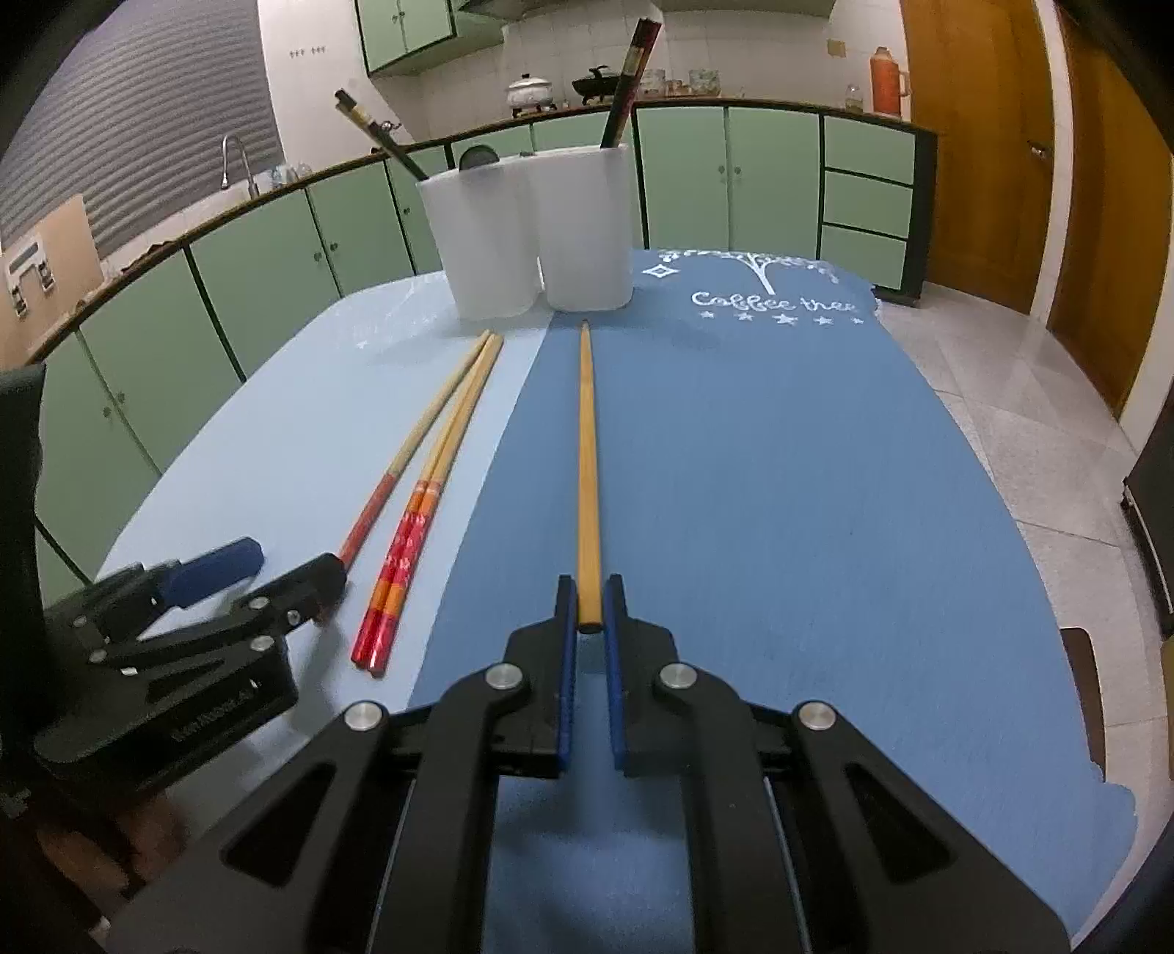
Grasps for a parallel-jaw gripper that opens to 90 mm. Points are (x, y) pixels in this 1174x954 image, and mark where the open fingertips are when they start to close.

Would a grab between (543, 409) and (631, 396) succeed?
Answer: Yes

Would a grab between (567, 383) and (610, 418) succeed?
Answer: No

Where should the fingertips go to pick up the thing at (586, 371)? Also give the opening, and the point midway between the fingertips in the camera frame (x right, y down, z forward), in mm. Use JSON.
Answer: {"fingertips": [[561, 388], [613, 382]], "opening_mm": 28, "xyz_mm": [-1, -51, 239]}

